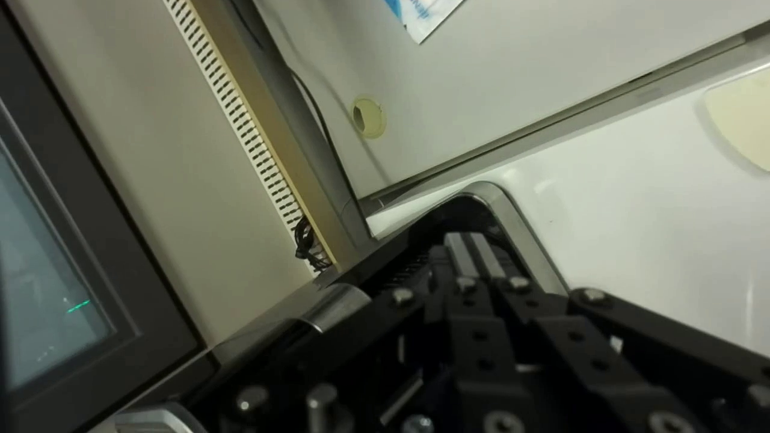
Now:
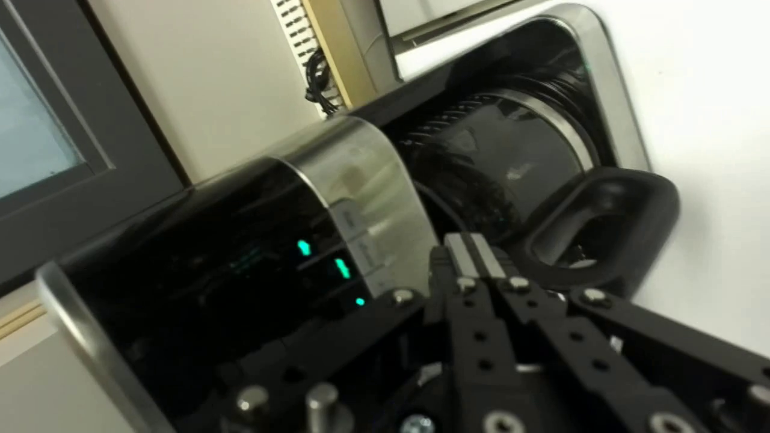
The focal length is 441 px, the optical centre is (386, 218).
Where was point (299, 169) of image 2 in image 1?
[313, 323]
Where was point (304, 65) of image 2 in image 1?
[293, 229]
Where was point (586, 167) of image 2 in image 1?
hidden
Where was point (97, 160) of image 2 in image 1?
[126, 330]
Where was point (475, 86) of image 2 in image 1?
[426, 243]
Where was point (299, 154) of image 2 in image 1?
[312, 313]
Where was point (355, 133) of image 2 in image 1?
[346, 295]
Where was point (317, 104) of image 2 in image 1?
[306, 260]
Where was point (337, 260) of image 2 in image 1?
hidden
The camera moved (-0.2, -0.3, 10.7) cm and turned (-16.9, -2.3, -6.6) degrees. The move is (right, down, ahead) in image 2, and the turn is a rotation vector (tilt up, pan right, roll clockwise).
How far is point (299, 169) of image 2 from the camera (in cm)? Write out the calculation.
Match in image 1: (313, 323)
Lens distortion: small
Without the rotation = (313, 323) rotated by (16.9, 2.3, 6.6) degrees = (329, 183)
Shift in x = 329 - 299 = 30 px
Pixels from centre = 329 - 386 = -57 px
Depth = (focal length · move right - pixels from centre · move ahead) / shift = (441 · (-0.2) - (-57) · 10.7) / 30 = (-88.2 - (-609.9)) / 30 = 521.7 / 30 = 17.4 cm
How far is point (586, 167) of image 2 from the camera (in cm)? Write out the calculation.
Match in image 1: hidden, so can't triangulate
Depth ≈ 27.9 cm
